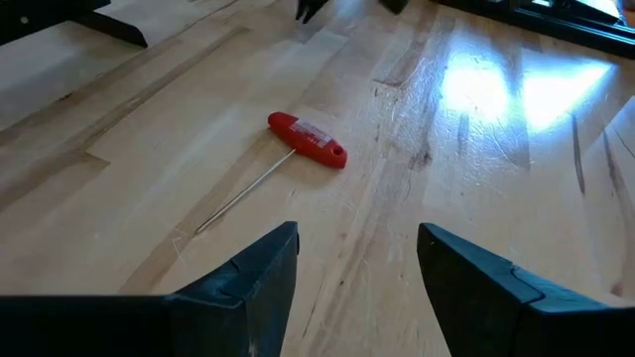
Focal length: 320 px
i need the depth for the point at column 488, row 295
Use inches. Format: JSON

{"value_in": 2.5}

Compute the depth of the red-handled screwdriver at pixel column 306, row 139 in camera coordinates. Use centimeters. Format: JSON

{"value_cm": 25.6}

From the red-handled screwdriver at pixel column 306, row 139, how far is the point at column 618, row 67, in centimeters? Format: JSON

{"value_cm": 52.3}

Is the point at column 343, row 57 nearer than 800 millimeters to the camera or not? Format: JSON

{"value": true}

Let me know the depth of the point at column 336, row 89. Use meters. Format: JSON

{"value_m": 0.334}

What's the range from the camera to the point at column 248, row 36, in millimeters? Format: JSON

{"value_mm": 383}

